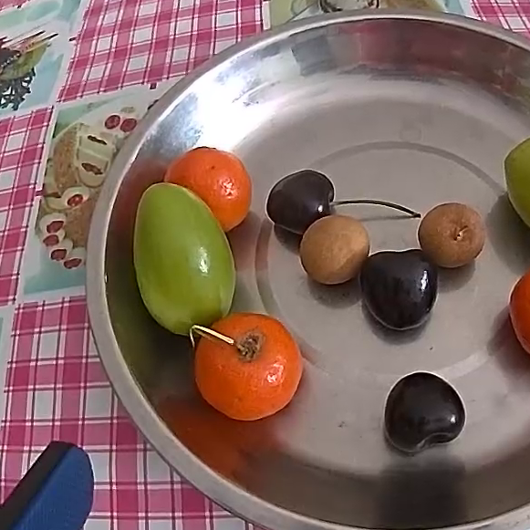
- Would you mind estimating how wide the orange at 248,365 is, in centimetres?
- 3.8cm
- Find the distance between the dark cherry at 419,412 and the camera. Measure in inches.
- 7.2in
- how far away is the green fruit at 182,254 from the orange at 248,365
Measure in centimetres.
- 4.6cm
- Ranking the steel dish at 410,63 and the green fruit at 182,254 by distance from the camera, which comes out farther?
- the steel dish
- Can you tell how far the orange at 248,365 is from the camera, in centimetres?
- 18.4cm
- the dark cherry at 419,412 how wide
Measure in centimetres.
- 2.8cm
